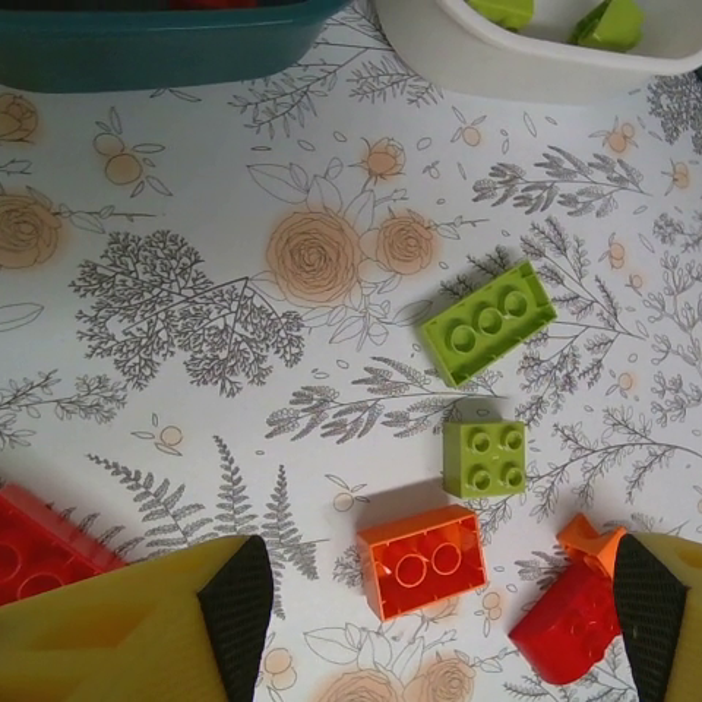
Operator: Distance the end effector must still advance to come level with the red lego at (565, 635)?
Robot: 10.7 cm
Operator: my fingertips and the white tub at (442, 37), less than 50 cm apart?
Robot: yes
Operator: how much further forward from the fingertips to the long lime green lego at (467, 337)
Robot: 16.4 cm
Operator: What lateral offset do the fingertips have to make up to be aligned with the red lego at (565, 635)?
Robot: right 5.9 cm
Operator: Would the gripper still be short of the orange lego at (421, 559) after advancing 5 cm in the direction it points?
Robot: yes
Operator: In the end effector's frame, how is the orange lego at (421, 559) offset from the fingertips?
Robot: left 0.6 cm, down 10.4 cm and forward 10.1 cm
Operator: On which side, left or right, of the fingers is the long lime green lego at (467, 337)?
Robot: right
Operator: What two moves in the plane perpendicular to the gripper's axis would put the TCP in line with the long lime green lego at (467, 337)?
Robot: right 1.3 cm and down 3.4 cm
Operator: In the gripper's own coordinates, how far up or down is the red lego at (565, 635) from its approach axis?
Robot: down 15.7 cm
